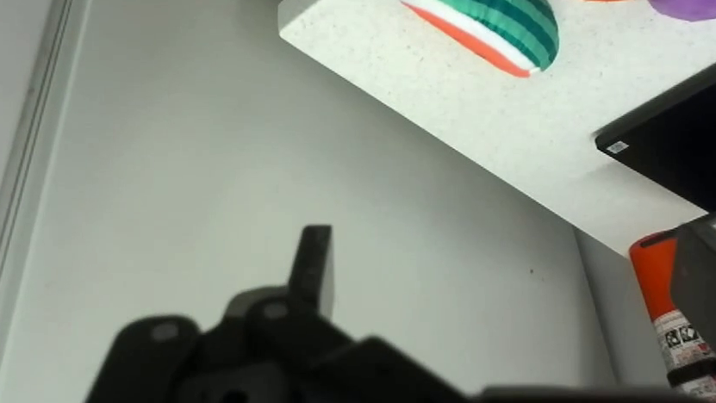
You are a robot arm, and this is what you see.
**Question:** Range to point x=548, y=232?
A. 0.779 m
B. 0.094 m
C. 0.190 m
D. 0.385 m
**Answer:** A. 0.779 m

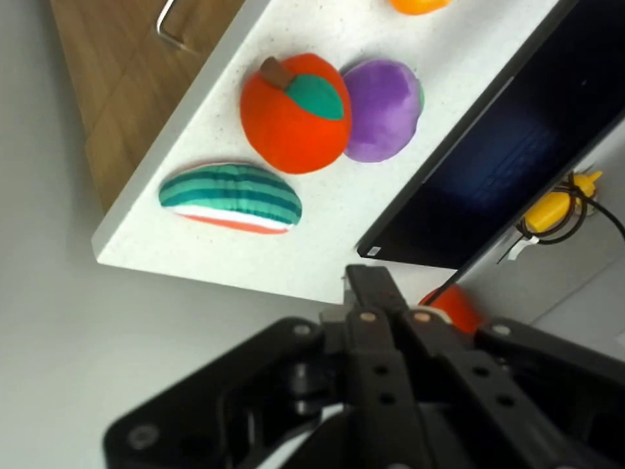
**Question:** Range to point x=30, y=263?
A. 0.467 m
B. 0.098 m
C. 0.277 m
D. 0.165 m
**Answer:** A. 0.467 m

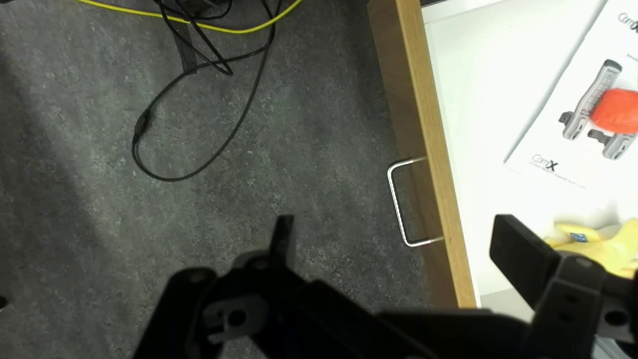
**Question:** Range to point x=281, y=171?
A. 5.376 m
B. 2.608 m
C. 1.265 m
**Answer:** C. 1.265 m

